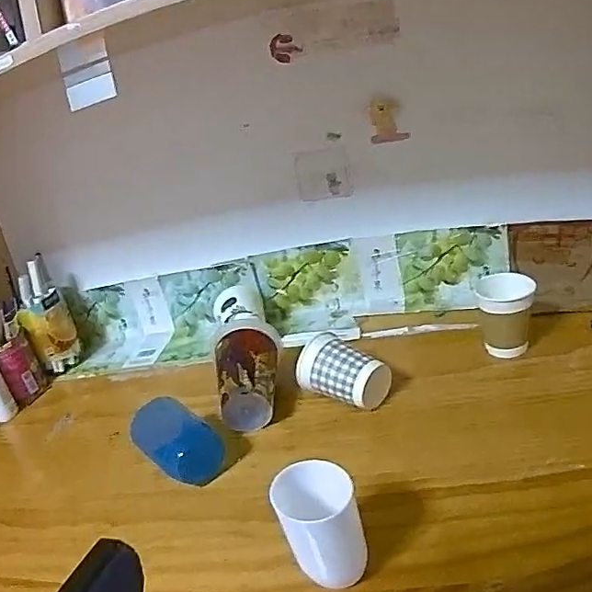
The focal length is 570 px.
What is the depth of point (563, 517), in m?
0.450
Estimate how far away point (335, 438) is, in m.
0.582
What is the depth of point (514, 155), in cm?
69.3
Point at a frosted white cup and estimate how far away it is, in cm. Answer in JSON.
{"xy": [313, 498], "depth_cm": 42.3}
